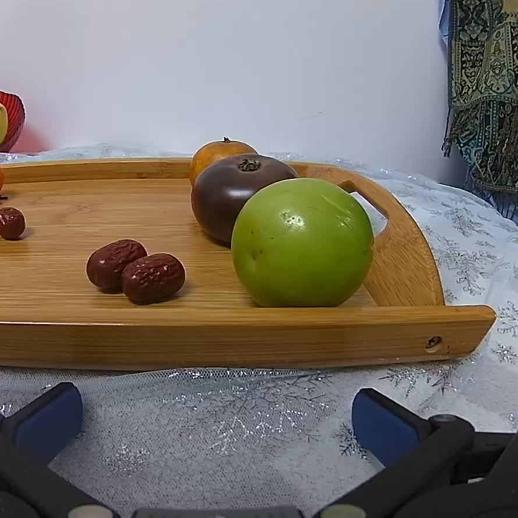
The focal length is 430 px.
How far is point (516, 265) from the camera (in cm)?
27.8
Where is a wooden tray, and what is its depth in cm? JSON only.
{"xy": [396, 314], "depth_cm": 16.1}
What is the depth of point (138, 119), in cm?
66.7
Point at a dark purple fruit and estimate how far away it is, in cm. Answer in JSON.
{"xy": [228, 183], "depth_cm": 23.4}
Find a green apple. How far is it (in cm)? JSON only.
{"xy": [302, 238], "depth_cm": 15.8}
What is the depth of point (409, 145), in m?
0.686
